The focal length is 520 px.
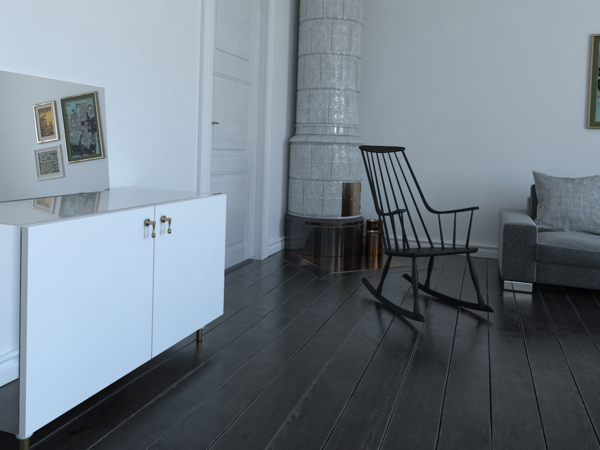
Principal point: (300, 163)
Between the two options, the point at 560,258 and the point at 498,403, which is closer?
the point at 498,403

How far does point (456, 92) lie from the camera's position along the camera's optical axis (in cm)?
486

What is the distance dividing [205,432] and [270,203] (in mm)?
2895

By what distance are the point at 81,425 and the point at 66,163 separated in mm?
1065

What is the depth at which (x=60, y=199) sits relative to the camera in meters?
6.07

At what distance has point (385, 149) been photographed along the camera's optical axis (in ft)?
12.2

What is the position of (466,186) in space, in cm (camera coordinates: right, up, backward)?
(156, -22, -485)

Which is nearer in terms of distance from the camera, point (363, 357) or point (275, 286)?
point (363, 357)

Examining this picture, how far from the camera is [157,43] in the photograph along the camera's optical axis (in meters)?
2.93

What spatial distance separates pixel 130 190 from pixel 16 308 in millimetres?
5368

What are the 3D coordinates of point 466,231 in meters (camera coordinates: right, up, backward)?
(1.57, -0.64, -4.86)

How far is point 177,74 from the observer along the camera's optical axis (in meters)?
3.13

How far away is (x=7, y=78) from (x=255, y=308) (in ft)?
6.05

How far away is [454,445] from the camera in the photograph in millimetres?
1727

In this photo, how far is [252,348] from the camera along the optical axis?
8.15 ft

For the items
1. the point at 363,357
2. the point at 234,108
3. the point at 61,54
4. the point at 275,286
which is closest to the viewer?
the point at 61,54

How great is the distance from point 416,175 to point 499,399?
308cm

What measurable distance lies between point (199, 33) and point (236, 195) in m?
1.32

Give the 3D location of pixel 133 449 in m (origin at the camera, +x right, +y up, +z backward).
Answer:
(-0.53, -0.91, -1.65)

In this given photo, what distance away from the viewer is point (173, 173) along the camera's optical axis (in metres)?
3.14

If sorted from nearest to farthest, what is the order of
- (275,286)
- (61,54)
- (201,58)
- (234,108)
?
(61,54) → (201,58) → (275,286) → (234,108)

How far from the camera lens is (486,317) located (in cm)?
308

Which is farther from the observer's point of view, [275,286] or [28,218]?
[28,218]
